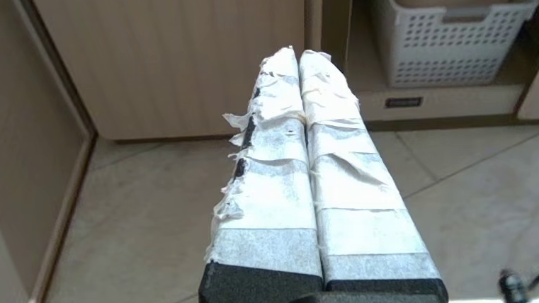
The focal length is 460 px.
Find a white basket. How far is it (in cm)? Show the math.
Pixel: (443, 45)
Edge pixels: (373, 19), (518, 31)
Size in the image = √((518 - 373)² + (31 - 19)²) = 145 px
True size ≈ 26.2 cm
Distance = focal length · true size / size in the image = 460 · 26.2 / 145 = 83.1 cm
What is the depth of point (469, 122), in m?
0.95
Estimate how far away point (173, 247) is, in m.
0.81
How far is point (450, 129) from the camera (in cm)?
94.8
